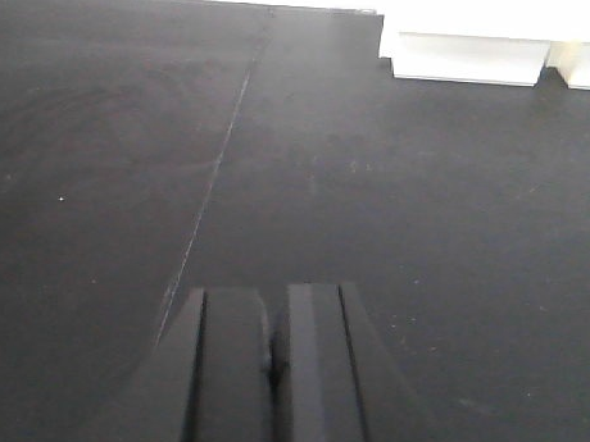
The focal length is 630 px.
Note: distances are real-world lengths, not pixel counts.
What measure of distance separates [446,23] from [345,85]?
101 millimetres

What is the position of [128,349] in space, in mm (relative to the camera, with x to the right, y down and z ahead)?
(-80, 61, 306)

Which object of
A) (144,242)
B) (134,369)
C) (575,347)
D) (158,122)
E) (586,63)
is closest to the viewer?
(134,369)

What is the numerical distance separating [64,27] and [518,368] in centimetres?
56.4

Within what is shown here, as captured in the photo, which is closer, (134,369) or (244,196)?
(134,369)

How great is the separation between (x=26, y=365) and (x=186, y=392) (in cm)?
24.2

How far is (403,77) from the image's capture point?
0.591 meters

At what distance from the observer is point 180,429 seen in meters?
0.075

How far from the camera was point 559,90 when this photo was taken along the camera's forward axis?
578mm

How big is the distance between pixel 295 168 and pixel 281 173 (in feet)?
0.040

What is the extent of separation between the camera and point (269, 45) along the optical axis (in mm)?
639

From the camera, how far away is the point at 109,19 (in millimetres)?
681

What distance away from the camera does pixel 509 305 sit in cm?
34.6

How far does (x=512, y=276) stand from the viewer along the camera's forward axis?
36.6cm

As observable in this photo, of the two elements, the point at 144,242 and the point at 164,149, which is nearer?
the point at 144,242

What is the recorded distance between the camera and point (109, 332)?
31.3cm

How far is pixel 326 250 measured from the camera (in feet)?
1.227

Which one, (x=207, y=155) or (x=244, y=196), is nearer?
(x=244, y=196)

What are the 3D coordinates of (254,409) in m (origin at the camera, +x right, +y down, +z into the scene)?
(-0.005, 0.024, 0.084)

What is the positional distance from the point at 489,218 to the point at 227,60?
0.311m

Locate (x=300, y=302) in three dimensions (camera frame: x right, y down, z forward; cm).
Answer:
(0.1, 1.3, 10.3)

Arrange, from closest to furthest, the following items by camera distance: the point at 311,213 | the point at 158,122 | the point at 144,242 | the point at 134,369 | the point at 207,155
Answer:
the point at 134,369 < the point at 144,242 < the point at 311,213 < the point at 207,155 < the point at 158,122

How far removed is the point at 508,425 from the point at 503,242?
13.4 centimetres
